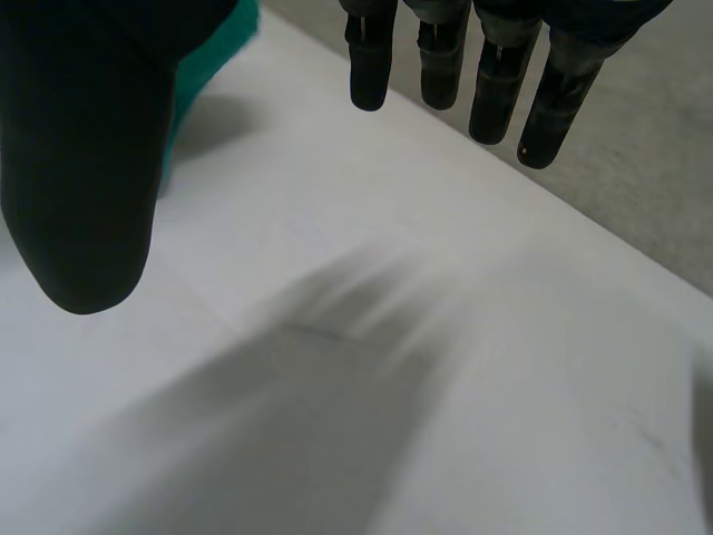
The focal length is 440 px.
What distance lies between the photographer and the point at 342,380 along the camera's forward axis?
0.674 feet

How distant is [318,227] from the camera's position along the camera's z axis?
0.29 metres

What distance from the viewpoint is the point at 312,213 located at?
0.31 metres

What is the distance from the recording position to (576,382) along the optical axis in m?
0.28

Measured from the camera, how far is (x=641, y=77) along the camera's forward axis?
0.52 metres

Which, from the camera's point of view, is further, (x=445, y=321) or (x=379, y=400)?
(x=445, y=321)

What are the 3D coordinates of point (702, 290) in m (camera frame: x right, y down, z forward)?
(0.445, 0.034, 0.553)

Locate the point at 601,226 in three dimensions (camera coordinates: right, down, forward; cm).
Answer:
(33.4, -5.0, 58.7)

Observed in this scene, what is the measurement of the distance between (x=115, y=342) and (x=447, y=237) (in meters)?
0.26

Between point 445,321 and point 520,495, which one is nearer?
point 520,495

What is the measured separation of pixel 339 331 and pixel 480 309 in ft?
0.39

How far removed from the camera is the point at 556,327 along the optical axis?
12.77 inches

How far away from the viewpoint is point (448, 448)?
0.656ft

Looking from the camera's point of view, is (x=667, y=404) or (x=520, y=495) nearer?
(x=520, y=495)

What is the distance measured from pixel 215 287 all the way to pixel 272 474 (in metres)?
0.10

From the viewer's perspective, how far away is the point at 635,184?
558 millimetres

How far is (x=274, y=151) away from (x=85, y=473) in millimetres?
268

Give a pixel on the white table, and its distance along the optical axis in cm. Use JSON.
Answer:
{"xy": [368, 368], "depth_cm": 21.7}
